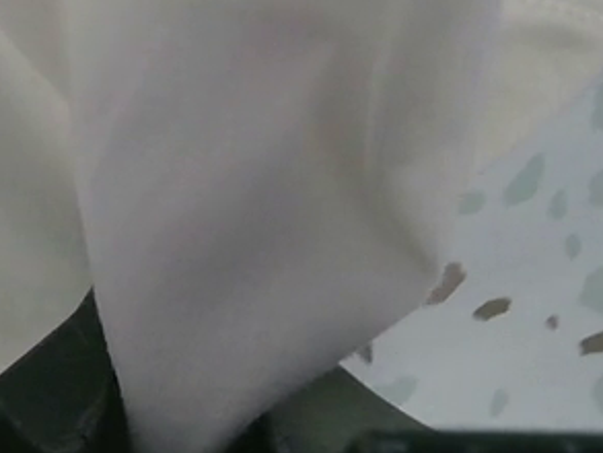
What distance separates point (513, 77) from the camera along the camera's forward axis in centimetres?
18.0

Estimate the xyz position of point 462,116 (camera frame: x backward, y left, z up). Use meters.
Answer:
(-0.169, -0.032, 0.023)

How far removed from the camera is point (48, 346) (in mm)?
94

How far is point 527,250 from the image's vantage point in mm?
216

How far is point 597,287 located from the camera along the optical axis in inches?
9.12

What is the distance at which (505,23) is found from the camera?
0.554ft

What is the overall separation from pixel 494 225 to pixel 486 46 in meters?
0.058

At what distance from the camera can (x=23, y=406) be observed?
7.5 centimetres

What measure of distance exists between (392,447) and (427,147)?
14.0 cm

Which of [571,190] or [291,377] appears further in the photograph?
[571,190]

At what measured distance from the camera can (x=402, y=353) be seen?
0.715ft

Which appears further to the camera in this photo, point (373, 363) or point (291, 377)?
point (373, 363)

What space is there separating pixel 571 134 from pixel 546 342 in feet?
0.207

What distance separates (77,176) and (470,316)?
11.5 centimetres

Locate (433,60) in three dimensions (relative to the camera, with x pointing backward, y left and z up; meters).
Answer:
(-0.162, -0.026, 0.033)

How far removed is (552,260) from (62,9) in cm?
14.0

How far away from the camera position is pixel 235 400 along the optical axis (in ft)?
0.263

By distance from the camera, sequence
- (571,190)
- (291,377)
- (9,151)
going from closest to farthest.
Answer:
1. (291,377)
2. (9,151)
3. (571,190)

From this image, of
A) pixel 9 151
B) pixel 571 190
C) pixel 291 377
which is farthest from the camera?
pixel 571 190

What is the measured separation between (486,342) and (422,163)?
7.5 centimetres

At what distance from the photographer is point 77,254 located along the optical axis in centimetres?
16.0

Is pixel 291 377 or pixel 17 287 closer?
pixel 291 377

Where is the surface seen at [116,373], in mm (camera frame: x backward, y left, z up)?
(-86, 20, -16)
